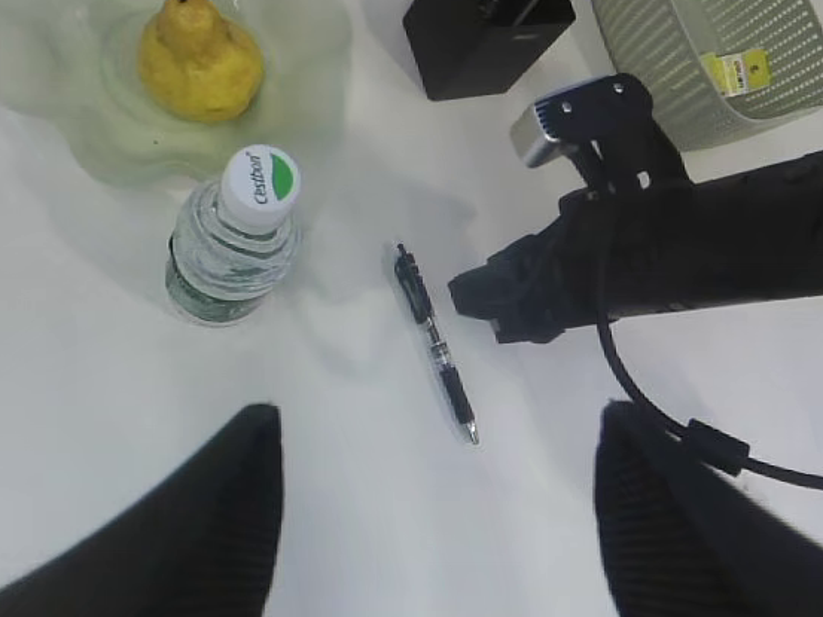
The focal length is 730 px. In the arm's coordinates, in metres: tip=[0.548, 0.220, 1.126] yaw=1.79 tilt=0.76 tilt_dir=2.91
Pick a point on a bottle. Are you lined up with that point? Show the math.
Bottle: at (234, 243)
Where the gripper would land if lowered vertically: (200, 479)
Gap right in the image ~ -0.010 m (measured parallel to the ground, though from here the point appears right of the landing spot)
Gap up in the image ~ 0.102 m
Image right, in the arm's axes = (cos(yaw), sin(yaw)) = (cos(1.79), sin(1.79)) = (-0.217, 0.976)
Image up, in the arm's axes = (-sin(yaw), cos(yaw)) = (-0.976, -0.217)
Move = gap right * image right + gap up * image up = -0.010 * (-0.217, 0.976) + 0.102 * (-0.976, -0.217) = (-0.097, -0.032) m
Target = tip + move = (0.548, 0.220) + (-0.097, -0.032) = (0.451, 0.188) m
Distance to move = sqrt((-0.097)**2 + (-0.032)**2) = 0.102 m
Lined up (within 0.02 m)? 0.102 >= 0.02, so no
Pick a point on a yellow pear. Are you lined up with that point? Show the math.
Yellow pear: at (200, 63)
Where the gripper would land if lowered vertically: (200, 479)
Gap right in the image ~ -0.030 m
Gap up in the image ~ 0.237 m
Image right, in the arm's axes = (cos(yaw), sin(yaw)) = (cos(1.79), sin(1.79)) = (-0.217, 0.976)
Image up, in the arm's axes = (-sin(yaw), cos(yaw)) = (-0.976, -0.217)
Move = gap right * image right + gap up * image up = -0.030 * (-0.217, 0.976) + 0.237 * (-0.976, -0.217) = (-0.225, -0.081) m
Target = tip + move = (0.548, 0.220) + (-0.225, -0.081) = (0.323, 0.139) m
Distance to move = sqrt((-0.225)**2 + (-0.081)**2) = 0.239 m
Lined up (within 0.02 m)? 0.239 >= 0.02, so no
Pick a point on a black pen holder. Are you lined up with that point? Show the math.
Black pen holder: at (468, 55)
Where the gripper would land if lowered vertically: (200, 479)
Gap right in the image ~ 0.145 m
Gap up in the image ~ 0.285 m
Image right, in the arm's axes = (cos(yaw), sin(yaw)) = (cos(1.79), sin(1.79)) = (-0.217, 0.976)
Image up, in the arm's axes = (-sin(yaw), cos(yaw)) = (-0.976, -0.217)
Move = gap right * image right + gap up * image up = 0.145 * (-0.217, 0.976) + 0.285 * (-0.976, -0.217) = (-0.310, 0.080) m
Target = tip + move = (0.548, 0.220) + (-0.310, 0.080) = (0.238, 0.300) m
Distance to move = sqrt((-0.310)**2 + 0.080**2) = 0.320 m
Lined up (within 0.02 m)? 0.320 >= 0.02, so no
